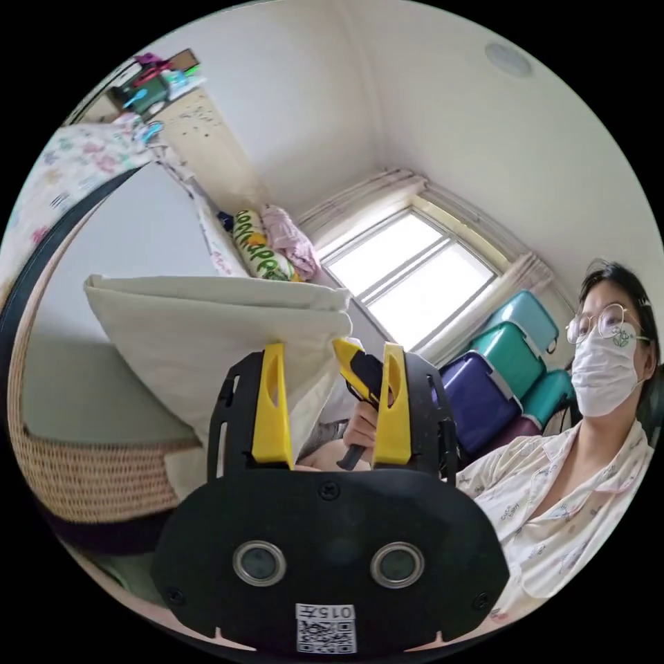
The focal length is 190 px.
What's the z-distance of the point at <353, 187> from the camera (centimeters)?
331.1 centimeters
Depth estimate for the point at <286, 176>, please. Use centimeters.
279.5 centimeters
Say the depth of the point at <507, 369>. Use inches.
45.7 inches
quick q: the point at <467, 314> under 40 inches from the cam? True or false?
false
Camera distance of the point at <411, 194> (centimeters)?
314.2 centimeters
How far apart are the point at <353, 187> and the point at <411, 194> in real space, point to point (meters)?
1.199 meters
